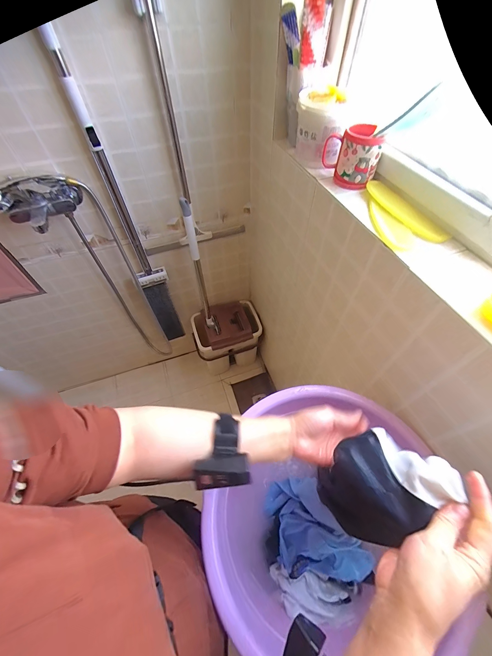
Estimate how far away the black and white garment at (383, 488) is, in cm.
33.0
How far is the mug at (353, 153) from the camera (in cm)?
53.0
